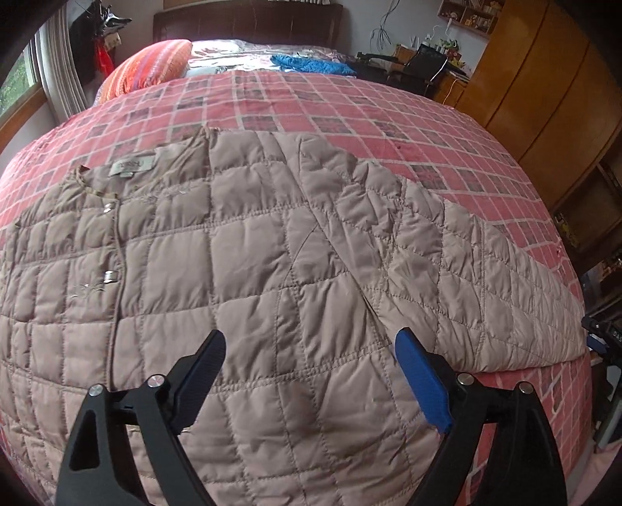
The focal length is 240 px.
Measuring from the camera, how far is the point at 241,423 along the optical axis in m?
0.11

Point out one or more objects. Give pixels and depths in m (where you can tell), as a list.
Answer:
- beige quilted jacket [241,249]: 0.160 m
- blue cloth [311,64]: 1.044 m
- orange striped pillow [151,66]
- red plaid bedspread [350,117]: 0.281 m

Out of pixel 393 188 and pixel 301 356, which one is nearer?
pixel 301 356

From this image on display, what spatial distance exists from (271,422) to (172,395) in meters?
0.07

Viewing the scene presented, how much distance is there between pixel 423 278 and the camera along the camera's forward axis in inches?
6.59

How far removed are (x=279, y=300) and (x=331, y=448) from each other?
0.10 metres

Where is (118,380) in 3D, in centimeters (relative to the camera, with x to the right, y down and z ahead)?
(-12.6, 7.5, 10.6)

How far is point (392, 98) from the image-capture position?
14.25 inches

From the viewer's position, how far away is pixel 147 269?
0.469 feet

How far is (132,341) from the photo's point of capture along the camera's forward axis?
0.393 ft

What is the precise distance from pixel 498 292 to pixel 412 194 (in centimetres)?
13.0

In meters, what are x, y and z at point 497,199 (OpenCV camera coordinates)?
(0.276, -0.097, 0.262)

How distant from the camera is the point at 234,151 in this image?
0.632 ft

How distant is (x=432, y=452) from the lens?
0.362 feet

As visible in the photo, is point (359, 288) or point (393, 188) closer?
point (359, 288)

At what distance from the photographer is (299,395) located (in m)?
0.12

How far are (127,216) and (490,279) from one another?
0.34 meters

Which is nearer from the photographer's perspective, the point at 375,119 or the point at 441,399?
the point at 441,399
